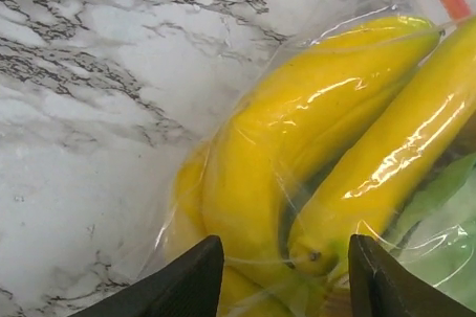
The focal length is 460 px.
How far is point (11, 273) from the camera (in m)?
0.186
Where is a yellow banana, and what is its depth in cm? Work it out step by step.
Location: (382, 168)
Endpoints: (384, 113), (438, 155)
Size in pixels = sqrt((438 - 384)^2 + (155 - 113)^2) = 68 px
True size ≈ 2.9 cm
Distance from the camera = focal length * true size / size in pixels = 460 * 2.9 / 68 = 19.6 cm
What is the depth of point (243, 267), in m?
0.165
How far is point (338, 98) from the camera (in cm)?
19.0
